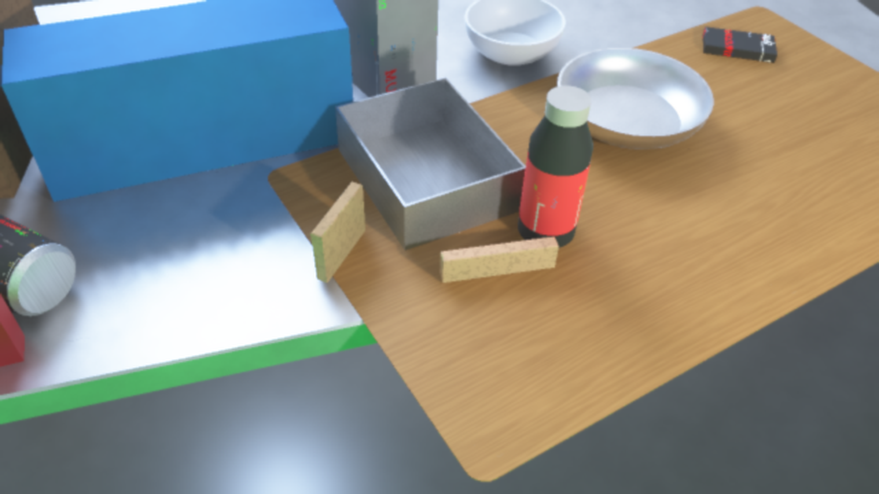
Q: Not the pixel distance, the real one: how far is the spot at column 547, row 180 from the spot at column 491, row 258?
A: 2.7 inches
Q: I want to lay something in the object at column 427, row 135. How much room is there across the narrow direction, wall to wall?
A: 3.9 inches
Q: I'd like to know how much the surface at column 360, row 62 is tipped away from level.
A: 90°
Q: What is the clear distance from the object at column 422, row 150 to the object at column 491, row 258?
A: 1.3 inches
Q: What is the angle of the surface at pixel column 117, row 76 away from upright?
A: 0°
